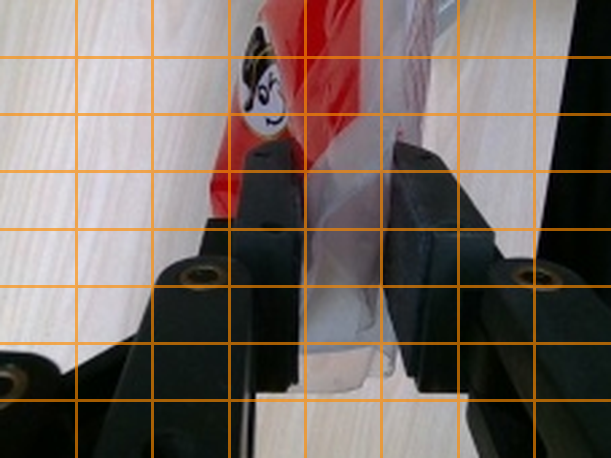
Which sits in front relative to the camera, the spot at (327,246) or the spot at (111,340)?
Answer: The spot at (327,246) is nearer the lens.
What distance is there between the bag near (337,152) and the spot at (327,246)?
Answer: Around 0.017 metres.
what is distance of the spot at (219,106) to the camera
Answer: 0.354 metres or so.
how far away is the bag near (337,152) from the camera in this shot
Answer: Maybe 0.104 metres.
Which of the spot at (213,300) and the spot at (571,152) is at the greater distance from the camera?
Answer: Farther: the spot at (571,152)
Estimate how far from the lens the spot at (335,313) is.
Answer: 0.110 metres, roughly.
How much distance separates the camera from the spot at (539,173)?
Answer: Looks like 0.343 metres.
